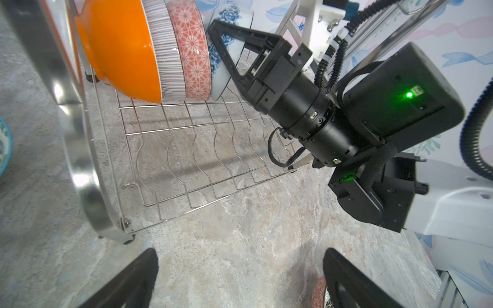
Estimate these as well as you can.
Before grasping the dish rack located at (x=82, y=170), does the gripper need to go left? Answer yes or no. Yes
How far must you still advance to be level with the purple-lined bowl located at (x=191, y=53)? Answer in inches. Approximately 6.2 in.
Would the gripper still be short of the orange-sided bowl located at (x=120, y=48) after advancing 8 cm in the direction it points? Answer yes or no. Yes
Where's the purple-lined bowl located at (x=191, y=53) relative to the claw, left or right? Left, as far as I can tell.
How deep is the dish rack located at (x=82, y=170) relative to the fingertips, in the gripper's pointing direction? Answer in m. About 0.026 m along the axis.
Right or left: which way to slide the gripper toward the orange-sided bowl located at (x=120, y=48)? Left.
